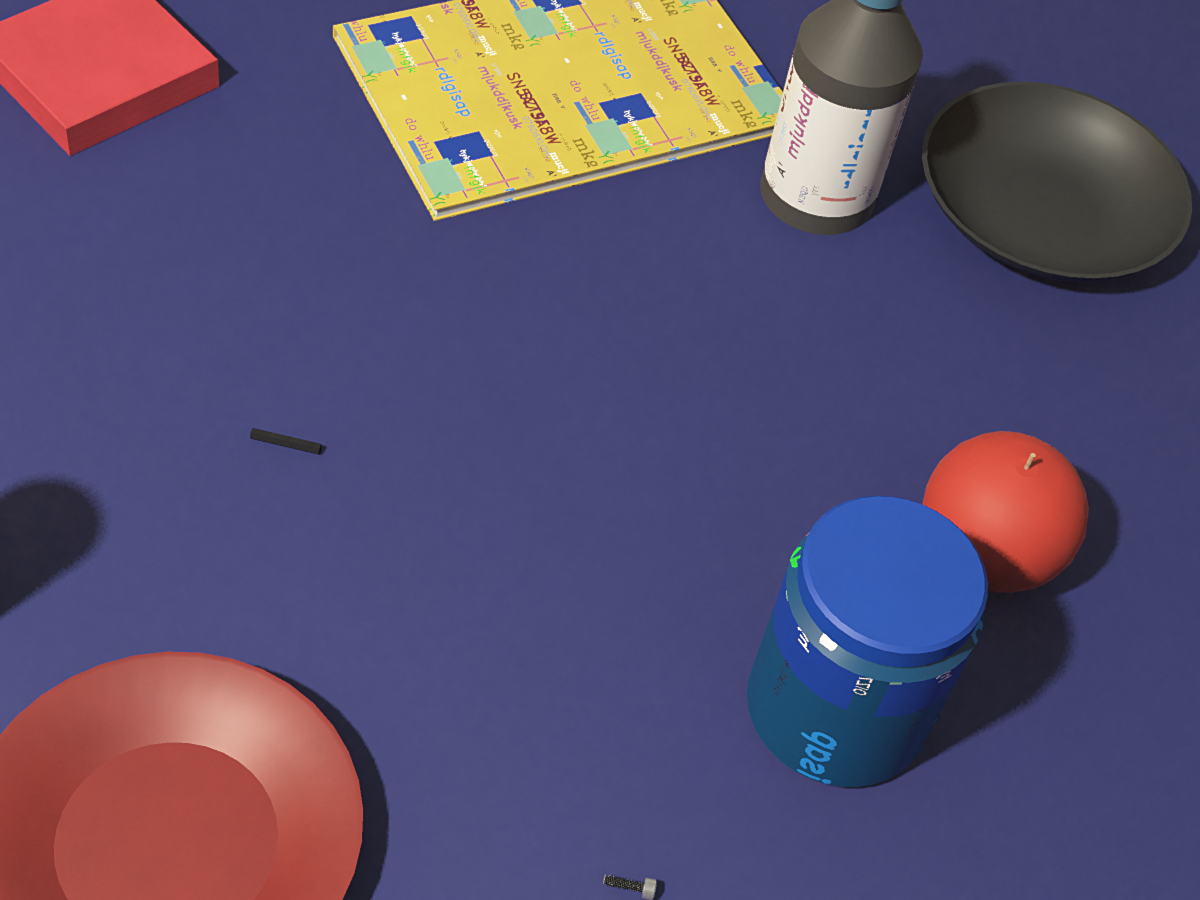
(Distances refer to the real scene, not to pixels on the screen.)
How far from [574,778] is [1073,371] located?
388 millimetres

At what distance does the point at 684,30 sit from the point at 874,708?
1.725 ft

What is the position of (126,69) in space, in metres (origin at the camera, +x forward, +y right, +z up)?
(1.086, -0.272, 0.218)

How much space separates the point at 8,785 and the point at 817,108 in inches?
21.44

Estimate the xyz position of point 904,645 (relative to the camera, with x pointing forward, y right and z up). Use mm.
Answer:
(791, 127, -82)

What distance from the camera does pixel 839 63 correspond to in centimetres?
101.1

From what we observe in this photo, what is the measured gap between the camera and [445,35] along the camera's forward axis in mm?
1155

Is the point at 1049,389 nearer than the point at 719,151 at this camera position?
Yes

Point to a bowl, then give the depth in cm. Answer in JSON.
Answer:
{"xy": [1056, 181], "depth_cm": 114.8}

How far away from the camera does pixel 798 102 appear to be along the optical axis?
1.044 meters

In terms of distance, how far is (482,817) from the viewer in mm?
855

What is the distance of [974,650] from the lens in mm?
941

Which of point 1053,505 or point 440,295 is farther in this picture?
point 440,295

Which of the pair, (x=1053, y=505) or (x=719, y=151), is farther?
(x=719, y=151)

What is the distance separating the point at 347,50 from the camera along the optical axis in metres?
1.137

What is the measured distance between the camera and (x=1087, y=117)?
1.158 meters

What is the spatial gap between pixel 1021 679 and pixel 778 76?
1.435 ft

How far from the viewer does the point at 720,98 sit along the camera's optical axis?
1150 millimetres
